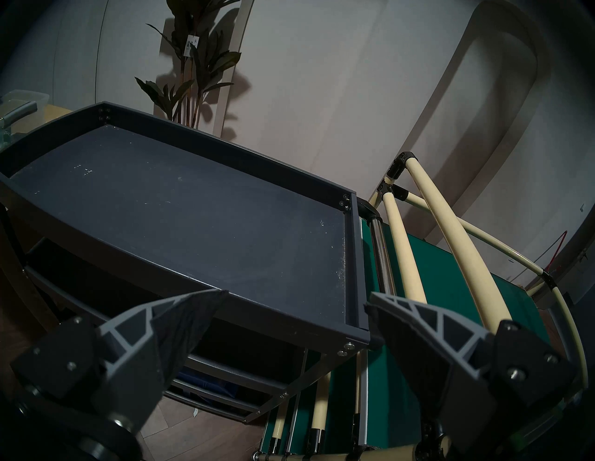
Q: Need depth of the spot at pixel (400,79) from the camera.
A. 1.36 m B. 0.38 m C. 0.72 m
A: A
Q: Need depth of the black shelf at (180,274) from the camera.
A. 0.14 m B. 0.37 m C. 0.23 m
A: C
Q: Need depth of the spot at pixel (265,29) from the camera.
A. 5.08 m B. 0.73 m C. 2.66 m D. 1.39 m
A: D
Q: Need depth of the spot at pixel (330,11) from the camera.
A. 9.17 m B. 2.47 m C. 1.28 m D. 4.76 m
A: C
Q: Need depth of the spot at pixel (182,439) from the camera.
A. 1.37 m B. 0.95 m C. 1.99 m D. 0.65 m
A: D
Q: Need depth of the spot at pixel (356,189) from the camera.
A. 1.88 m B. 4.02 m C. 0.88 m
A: A
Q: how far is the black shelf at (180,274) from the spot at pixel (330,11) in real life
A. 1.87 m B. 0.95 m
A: A
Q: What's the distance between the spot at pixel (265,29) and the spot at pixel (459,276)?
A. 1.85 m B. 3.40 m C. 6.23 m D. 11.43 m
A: A
